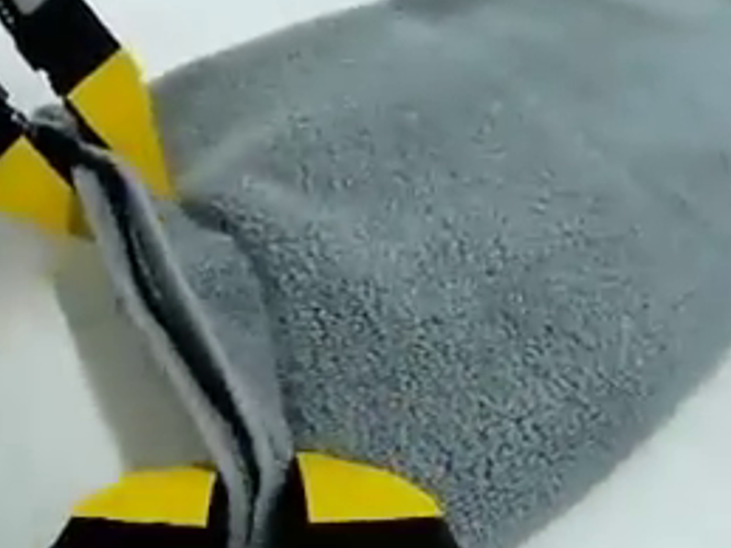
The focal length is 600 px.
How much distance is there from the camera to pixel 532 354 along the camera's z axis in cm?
14.6

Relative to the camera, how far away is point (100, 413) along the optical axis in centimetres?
14.3

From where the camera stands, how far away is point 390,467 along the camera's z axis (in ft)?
0.42

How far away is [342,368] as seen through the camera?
0.460 feet

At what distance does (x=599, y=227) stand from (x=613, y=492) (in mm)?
75

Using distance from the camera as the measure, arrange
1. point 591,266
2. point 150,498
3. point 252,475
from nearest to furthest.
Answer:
point 150,498 < point 252,475 < point 591,266

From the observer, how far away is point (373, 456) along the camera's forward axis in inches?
5.14

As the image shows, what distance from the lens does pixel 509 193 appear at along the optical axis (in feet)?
0.57

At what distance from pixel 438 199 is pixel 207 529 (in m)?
0.11

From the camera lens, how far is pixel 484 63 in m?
0.20

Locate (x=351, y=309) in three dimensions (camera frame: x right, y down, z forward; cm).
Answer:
(-0.3, 0.9, 14.8)

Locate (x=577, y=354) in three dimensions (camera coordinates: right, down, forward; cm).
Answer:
(5.5, 2.1, 14.6)

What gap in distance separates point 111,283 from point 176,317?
0.137 ft

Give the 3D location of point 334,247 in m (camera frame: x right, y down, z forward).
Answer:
(-0.008, -0.007, 0.156)

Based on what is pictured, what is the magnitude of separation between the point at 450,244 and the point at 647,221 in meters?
0.07

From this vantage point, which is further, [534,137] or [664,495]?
[534,137]

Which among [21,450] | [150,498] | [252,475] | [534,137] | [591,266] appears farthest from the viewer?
[534,137]

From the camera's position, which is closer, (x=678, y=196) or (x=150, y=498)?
(x=150, y=498)

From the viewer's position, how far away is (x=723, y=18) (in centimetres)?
23.6

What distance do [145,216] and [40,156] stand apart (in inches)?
1.37

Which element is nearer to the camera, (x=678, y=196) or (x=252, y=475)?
(x=252, y=475)

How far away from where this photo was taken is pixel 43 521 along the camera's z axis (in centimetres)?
12.5

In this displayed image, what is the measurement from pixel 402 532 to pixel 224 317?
0.238ft
